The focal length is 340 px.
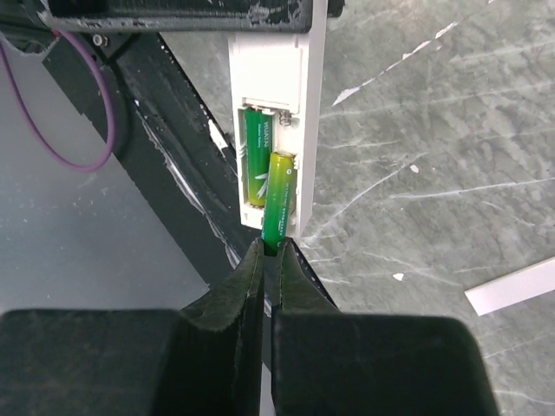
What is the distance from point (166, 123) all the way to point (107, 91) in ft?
0.214

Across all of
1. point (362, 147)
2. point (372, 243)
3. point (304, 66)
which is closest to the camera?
point (304, 66)

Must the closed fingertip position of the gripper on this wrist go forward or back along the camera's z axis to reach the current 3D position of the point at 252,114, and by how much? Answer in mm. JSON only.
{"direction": "back", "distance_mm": 22}

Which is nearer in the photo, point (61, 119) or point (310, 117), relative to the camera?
point (310, 117)

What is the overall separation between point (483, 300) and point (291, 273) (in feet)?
0.940

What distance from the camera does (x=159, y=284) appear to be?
0.408m

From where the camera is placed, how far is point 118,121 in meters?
0.350

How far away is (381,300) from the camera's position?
344mm

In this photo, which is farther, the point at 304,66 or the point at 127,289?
the point at 127,289

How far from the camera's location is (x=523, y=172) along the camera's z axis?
0.275 meters

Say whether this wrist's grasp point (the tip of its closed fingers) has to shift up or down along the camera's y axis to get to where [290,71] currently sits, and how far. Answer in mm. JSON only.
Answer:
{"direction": "up", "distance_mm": 62}

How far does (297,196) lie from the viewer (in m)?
0.139

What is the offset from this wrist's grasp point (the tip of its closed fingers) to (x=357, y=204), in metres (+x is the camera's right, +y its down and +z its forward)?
(0.074, -0.020, 0.170)

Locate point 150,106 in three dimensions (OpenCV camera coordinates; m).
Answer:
(-0.133, -0.100, 0.340)

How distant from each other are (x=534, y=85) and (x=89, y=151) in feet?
1.383

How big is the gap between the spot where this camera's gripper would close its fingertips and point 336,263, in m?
0.208

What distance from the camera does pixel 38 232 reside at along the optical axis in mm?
433

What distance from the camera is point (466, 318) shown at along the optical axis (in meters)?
0.327

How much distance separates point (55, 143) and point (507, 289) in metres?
0.489

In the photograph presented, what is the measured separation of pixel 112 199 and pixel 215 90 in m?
0.178

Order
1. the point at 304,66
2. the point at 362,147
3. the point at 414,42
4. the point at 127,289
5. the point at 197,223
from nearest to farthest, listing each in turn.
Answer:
1. the point at 304,66
2. the point at 414,42
3. the point at 362,147
4. the point at 197,223
5. the point at 127,289

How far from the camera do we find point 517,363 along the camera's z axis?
328mm

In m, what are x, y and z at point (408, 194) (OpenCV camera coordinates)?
(0.111, -0.010, 0.305)

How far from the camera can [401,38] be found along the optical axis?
10.55 inches

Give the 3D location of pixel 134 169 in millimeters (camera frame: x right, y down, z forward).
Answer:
(-160, -39, 365)

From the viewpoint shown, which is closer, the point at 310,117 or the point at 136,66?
the point at 310,117

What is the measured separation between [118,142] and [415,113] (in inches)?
11.60
